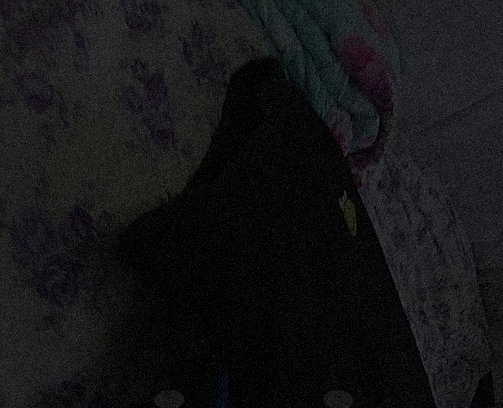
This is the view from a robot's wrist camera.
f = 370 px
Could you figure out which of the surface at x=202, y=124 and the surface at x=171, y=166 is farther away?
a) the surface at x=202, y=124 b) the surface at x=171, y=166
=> a
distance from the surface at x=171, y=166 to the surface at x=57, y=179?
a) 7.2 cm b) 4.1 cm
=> a
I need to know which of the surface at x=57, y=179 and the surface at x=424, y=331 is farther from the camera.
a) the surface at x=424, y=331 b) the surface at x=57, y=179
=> a
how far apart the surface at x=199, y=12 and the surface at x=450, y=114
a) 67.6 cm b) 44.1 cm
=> a
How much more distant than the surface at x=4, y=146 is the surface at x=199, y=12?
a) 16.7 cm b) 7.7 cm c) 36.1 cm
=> a
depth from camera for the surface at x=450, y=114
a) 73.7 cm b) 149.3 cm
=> a
